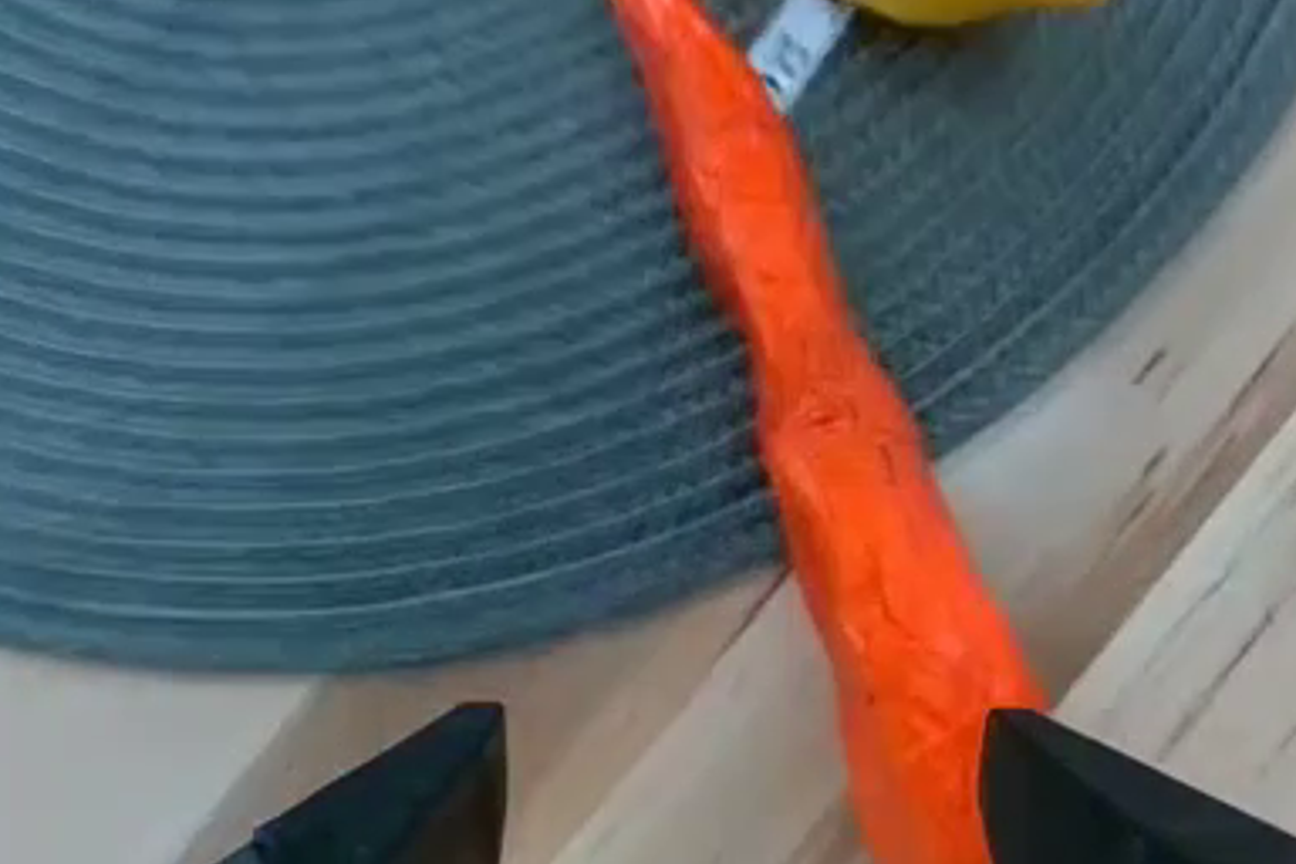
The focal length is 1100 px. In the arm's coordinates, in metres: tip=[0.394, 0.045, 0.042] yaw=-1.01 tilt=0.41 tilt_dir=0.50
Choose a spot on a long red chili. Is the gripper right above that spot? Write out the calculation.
Long red chili: at (902, 605)
Going straight down, the gripper lands at: (725, 719)
Error right in the image ≈ 0.022 m
Error up in the image ≈ 0.016 m
Image right, in the arm's axes = (cos(yaw), sin(yaw)) = (cos(-1.01), sin(-1.01)) = (0.532, -0.847)
Image up, in the arm's axes = (-sin(yaw), cos(yaw)) = (0.847, 0.532)
Move = error right · image right + error up · image up = 0.022 · (0.532, -0.847) + 0.016 · (0.847, 0.532) = (0.025, -0.010) m
New position = tip + move = (0.394, 0.045) + (0.025, -0.010) = (0.419, 0.035) m
Distance to move = √(0.025² + (-0.010)²) = 0.027 m
Lined up (within 0.02 m)? 0.027 ≥ 0.02, so no
